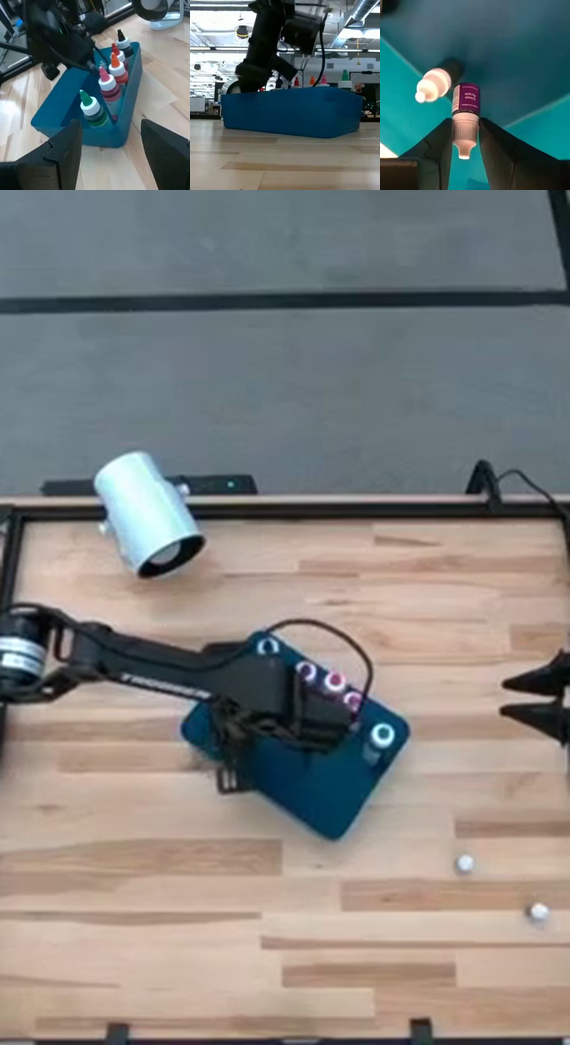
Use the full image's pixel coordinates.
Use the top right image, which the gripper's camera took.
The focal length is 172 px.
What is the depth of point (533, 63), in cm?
11.3
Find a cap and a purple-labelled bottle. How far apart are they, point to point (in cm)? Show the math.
Cap: pixel (464, 126), depth ≈ 9.7 cm
Purple-labelled bottle: pixel (465, 100), depth ≈ 10.5 cm
Difference in the image plane ≈ 1.5 cm
Depth difference = 10.5 − 9.7 = 0.8 cm
Total distance = √(difference in the image plane² + depth difference²) = √(1.5² + 0.8²) = 1.7 cm
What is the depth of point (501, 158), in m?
0.07
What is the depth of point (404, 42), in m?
0.13
